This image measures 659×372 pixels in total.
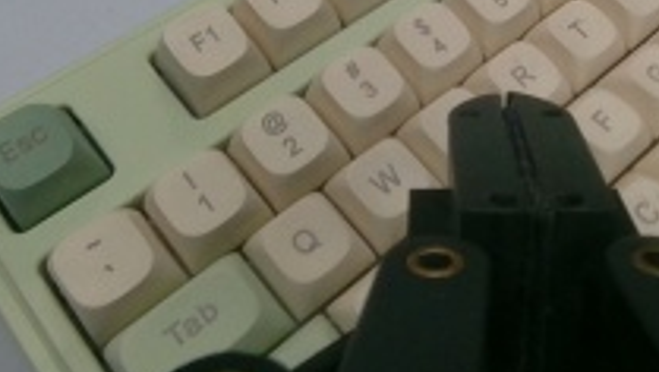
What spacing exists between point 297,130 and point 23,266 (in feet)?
0.177

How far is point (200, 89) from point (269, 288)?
0.139 feet

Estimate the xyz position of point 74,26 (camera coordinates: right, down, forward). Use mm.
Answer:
(-69, -44, 195)

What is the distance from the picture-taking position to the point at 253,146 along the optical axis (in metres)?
0.132

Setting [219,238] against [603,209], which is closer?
[603,209]

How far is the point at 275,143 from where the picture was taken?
13.3 centimetres

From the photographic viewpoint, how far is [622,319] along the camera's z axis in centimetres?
6.2

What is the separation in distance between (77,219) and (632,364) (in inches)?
4.16

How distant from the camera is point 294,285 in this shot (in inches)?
4.89

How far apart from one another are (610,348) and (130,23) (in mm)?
163

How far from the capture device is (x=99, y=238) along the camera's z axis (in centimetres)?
12.7

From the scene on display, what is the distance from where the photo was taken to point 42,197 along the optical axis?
133mm

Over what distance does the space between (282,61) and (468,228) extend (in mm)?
83

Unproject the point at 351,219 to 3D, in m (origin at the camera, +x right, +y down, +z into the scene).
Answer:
(0.005, 0.006, 0.131)

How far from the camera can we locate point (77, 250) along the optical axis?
0.413 feet

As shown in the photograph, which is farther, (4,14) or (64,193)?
(4,14)

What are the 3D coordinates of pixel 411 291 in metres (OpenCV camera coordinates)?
(0.008, 0.010, 0.066)

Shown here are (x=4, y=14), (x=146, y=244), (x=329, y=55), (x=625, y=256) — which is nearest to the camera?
(x=625, y=256)

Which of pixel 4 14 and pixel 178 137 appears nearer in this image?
pixel 178 137

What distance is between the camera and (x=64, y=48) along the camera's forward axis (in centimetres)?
19.2

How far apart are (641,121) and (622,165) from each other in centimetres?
1.1

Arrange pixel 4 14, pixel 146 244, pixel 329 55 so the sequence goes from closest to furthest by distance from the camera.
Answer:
pixel 146 244 < pixel 329 55 < pixel 4 14

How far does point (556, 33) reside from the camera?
14.3 centimetres
